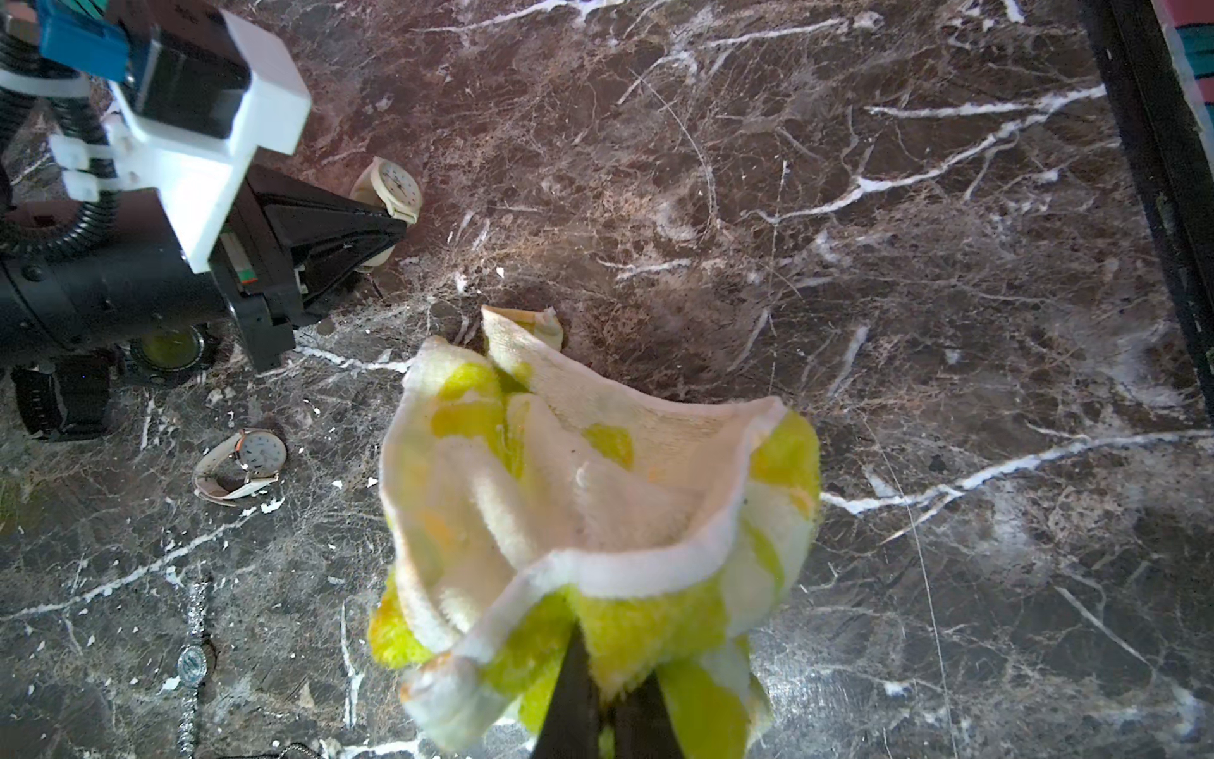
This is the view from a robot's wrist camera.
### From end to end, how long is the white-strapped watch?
About 3 inches.

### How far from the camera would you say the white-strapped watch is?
About 12 inches.

